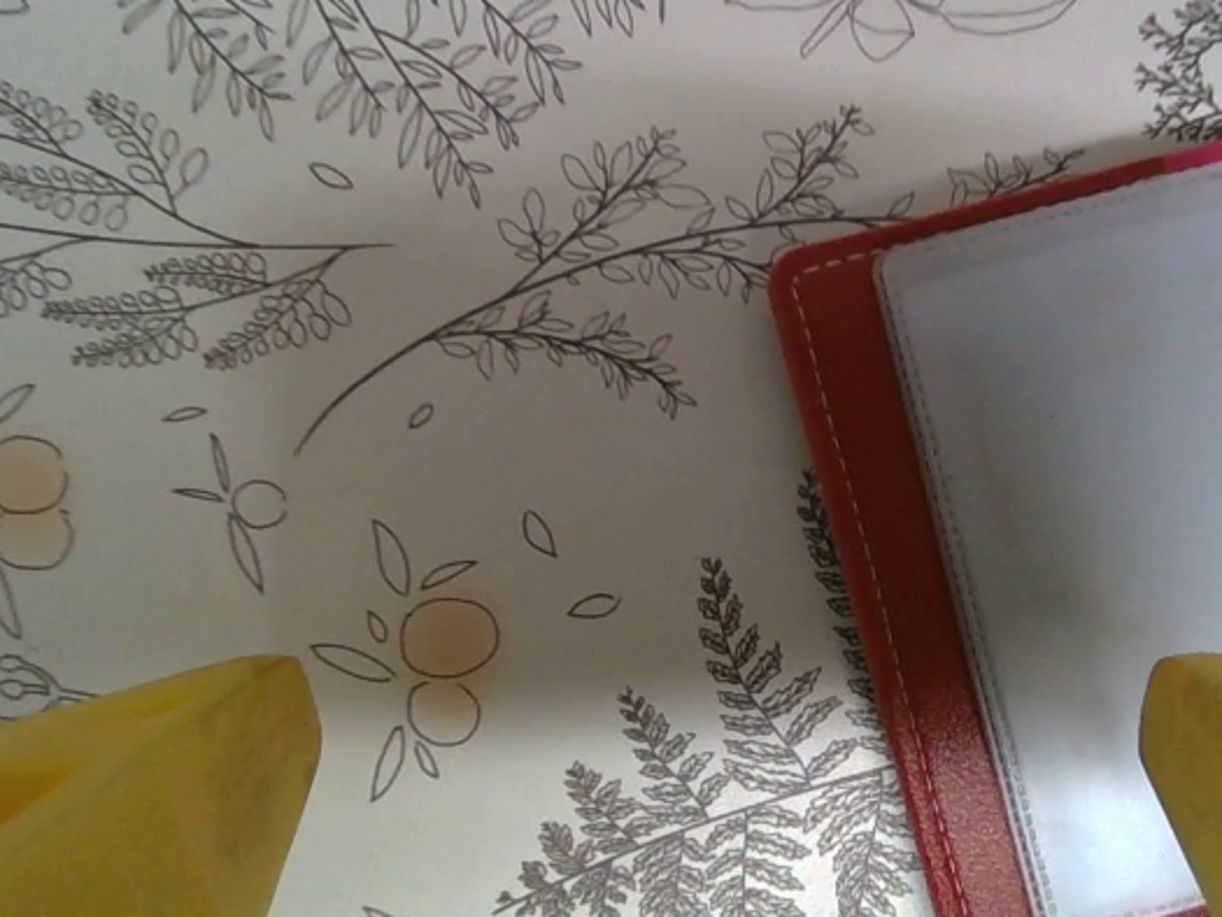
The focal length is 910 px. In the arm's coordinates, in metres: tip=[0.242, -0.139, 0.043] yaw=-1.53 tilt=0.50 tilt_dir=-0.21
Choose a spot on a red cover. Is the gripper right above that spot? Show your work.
Red cover: pixel (827, 310)
Spot straight below the gripper: (732, 618)
Offset right in the image ≈ 0.014 m
Offset up in the image ≈ 0.041 m
Image right, in the arm's axes = (cos(yaw), sin(yaw)) = (cos(-1.53), sin(-1.53)) = (0.041, -0.999)
Image up, in the arm's axes = (-sin(yaw), cos(yaw)) = (0.999, 0.041)
Move = offset right * image right + offset up * image up = 0.014 * (0.041, -0.999) + 0.041 * (0.999, 0.041) = (0.042, -0.012) m
Goal = tip + move = (0.242, -0.139) + (0.042, -0.012) = (0.284, -0.151) m
Distance to move = sqrt(0.042^2 + (-0.012)^2) = 0.044 m
Lined up (within 0.02 m)? 0.044 >= 0.02, so no
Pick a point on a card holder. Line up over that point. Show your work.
Card holder: pixel (1195, 403)
Spot straight below the gripper: (732, 618)
Offset right in the image ≈ 0.067 m
Offset up in the image ≈ 0.027 m
Image right, in the arm's axes = (cos(yaw), sin(yaw)) = (cos(-1.53), sin(-1.53)) = (0.041, -0.999)
Image up, in the arm's axes = (-sin(yaw), cos(yaw)) = (0.999, 0.041)
Move = offset right * image right + offset up * image up = 0.067 * (0.041, -0.999) + 0.027 * (0.999, 0.041) = (0.030, -0.066) m
Goal = tip + move = (0.242, -0.139) + (0.030, -0.066) = (0.272, -0.205) m
Distance to move = sqrt(0.030^2 + (-0.066)^2) = 0.072 m
Already lined up (within 0.02 m)? 0.072 >= 0.02, so no
